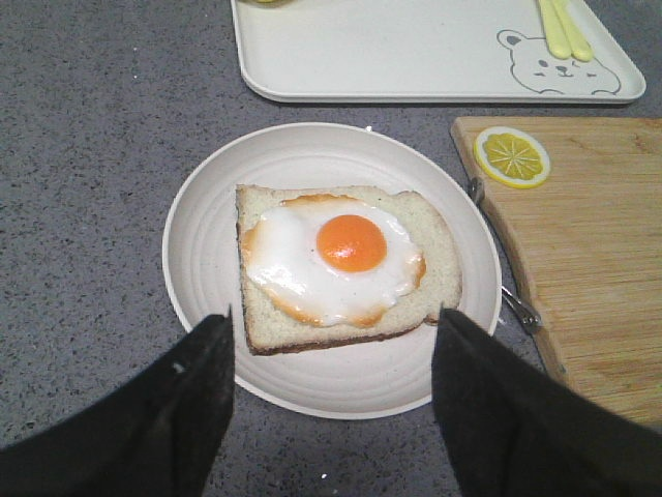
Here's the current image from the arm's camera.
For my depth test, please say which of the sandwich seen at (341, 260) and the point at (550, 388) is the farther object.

the sandwich seen at (341, 260)

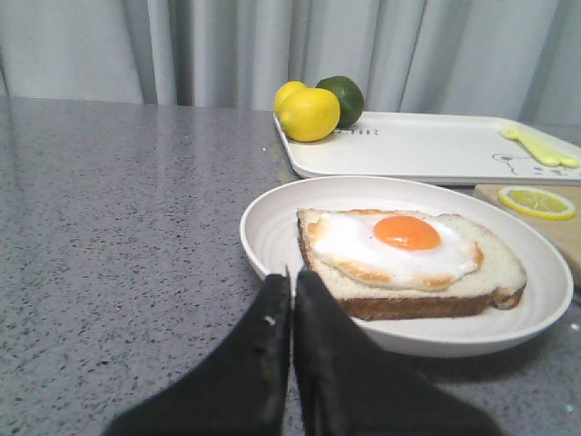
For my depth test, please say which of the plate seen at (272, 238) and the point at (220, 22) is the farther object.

the point at (220, 22)

